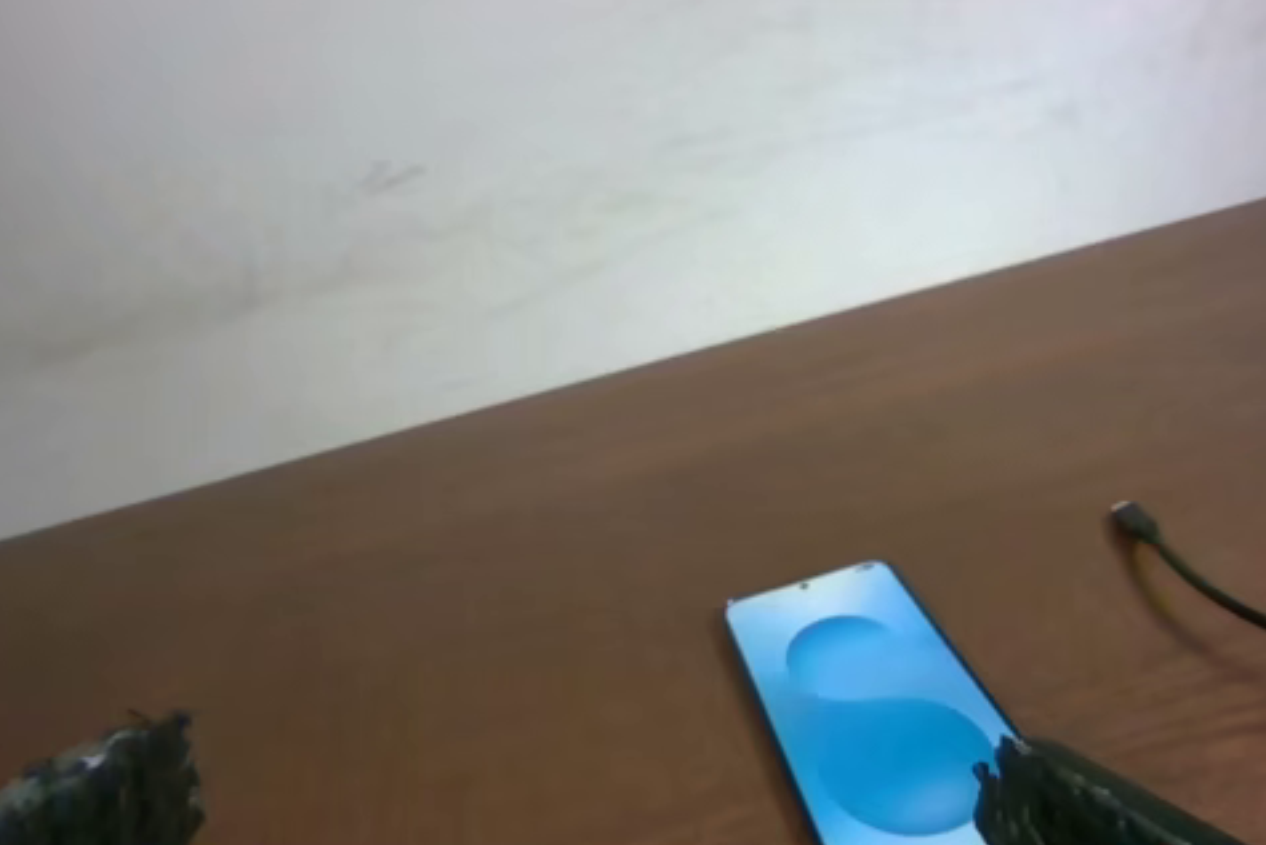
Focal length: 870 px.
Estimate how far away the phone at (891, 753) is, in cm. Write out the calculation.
Real size ≈ 7.4 cm
Endpoints: (799, 791), (997, 711)
Size in the image = sqrt((997 - 799)^2 + (791 - 711)^2) = 214 px
Depth = focal length * real size / size in the image = 870 * 7.4 / 214 = 30.1 cm
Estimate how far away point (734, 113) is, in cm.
56.9
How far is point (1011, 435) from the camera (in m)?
0.446
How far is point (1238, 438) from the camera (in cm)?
39.8
